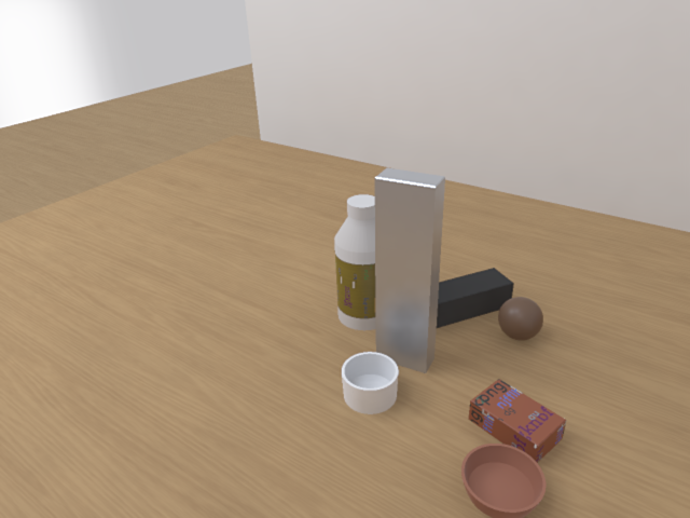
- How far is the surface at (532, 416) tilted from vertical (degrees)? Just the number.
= 90
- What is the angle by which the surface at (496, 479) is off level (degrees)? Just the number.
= 0
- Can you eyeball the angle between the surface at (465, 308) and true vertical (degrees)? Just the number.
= 0
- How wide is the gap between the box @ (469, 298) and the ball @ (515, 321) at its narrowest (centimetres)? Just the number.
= 2.2
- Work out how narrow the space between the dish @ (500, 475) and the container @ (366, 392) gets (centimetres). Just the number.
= 8.3
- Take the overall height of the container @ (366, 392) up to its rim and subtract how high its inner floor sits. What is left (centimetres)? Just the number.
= 2.4
